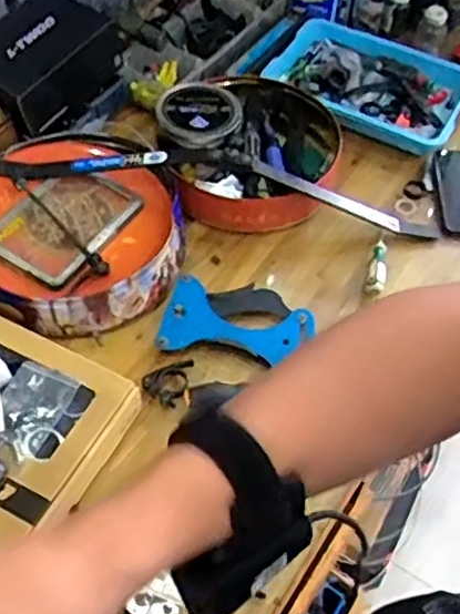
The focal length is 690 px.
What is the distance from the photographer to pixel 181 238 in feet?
3.116

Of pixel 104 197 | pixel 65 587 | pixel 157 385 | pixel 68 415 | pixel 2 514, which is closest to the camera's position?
pixel 65 587

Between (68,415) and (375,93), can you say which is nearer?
(68,415)

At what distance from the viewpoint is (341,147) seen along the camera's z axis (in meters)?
1.151

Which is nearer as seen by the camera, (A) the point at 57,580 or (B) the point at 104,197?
(A) the point at 57,580

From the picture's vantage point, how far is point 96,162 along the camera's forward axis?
92.9 cm

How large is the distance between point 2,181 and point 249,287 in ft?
1.162

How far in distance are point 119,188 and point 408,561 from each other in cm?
102.7

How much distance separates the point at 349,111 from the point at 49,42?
0.491 meters

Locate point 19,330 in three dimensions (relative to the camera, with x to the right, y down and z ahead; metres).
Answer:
(-0.252, 0.029, 0.829)

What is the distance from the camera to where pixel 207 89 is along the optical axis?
1.038 m

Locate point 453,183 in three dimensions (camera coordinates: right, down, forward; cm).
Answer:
(36.3, -20.0, 112.3)

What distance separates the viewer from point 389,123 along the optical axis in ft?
3.828

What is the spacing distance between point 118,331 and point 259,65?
23.98 inches

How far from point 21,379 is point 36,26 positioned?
21.54 inches

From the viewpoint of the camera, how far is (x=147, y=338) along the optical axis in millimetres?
903

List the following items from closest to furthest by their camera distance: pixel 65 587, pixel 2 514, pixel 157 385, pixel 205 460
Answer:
pixel 65 587, pixel 205 460, pixel 2 514, pixel 157 385

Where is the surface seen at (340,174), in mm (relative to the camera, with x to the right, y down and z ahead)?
(184, -220, 1152)

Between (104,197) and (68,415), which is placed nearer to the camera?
(68,415)

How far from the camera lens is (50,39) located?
104.2 centimetres

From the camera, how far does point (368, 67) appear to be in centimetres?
124.4

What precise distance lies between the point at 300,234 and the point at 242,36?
44.1 centimetres

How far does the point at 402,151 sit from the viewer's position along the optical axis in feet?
3.789
